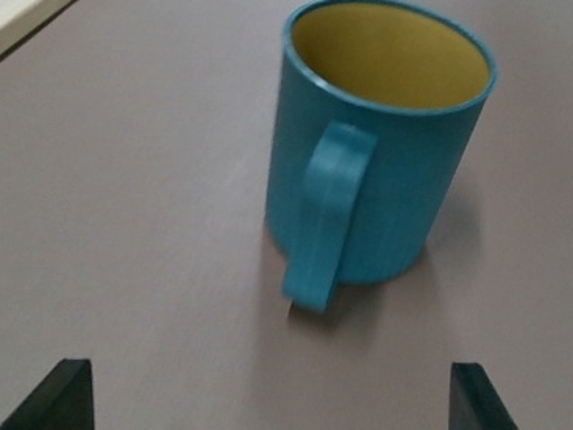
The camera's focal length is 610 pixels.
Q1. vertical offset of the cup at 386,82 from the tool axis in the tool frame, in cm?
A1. up by 8.0 centimeters

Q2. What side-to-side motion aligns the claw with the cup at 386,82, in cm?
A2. right by 4.3 centimeters

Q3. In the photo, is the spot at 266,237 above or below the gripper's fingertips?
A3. above

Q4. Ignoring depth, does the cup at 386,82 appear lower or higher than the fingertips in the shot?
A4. higher

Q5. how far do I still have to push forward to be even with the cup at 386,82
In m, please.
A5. 0.112 meters

